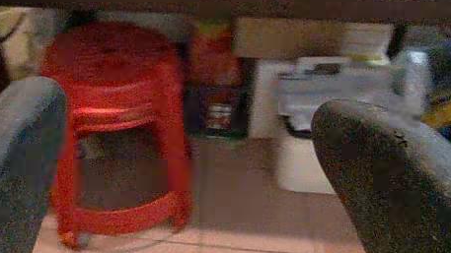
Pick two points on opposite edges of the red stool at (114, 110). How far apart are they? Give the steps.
Physical span ~ 49.2 cm
Endpoints: (107, 22), (126, 233)
Span in the image = sqrt((126 - 107)**2 + (233 - 22)**2) = 212 px
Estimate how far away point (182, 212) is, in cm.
97.6
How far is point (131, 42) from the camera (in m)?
0.883
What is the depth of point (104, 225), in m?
0.908
